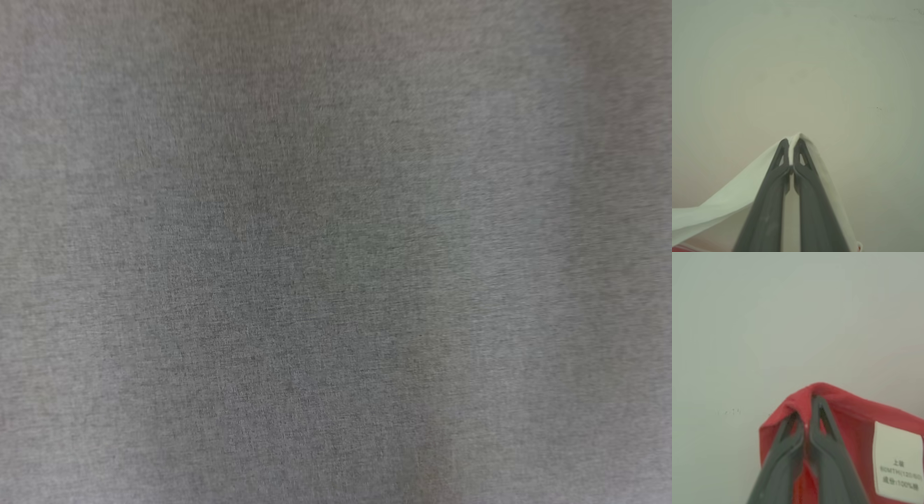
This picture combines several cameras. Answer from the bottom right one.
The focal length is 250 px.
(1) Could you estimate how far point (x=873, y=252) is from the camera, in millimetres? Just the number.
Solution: 339
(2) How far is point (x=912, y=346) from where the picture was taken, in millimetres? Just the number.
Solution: 284
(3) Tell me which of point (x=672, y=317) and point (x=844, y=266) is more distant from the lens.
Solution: point (x=844, y=266)
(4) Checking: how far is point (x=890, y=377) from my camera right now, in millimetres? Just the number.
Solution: 279
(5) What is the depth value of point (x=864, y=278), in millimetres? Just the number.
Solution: 336
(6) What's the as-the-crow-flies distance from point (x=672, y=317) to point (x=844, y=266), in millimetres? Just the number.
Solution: 223
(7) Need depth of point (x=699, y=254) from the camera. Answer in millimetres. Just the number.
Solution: 284
